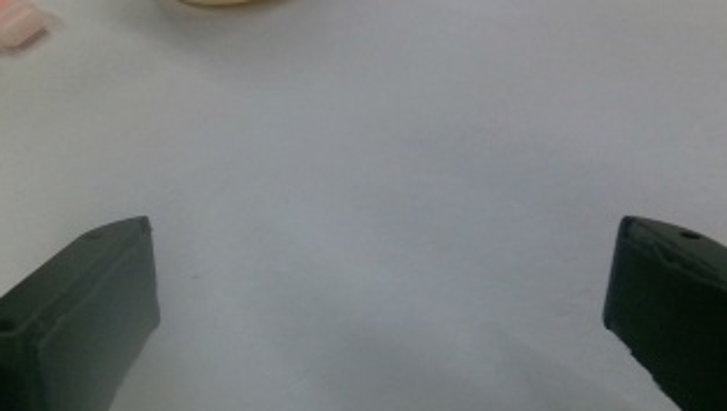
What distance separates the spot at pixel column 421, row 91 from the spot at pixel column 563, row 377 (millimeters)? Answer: 106
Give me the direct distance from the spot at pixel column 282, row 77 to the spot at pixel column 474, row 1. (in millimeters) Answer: 89
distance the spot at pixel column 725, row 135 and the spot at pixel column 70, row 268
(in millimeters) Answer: 182
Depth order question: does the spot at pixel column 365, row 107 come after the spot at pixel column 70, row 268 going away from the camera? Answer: Yes.
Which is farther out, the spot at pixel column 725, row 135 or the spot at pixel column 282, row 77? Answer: spot at pixel column 282, row 77
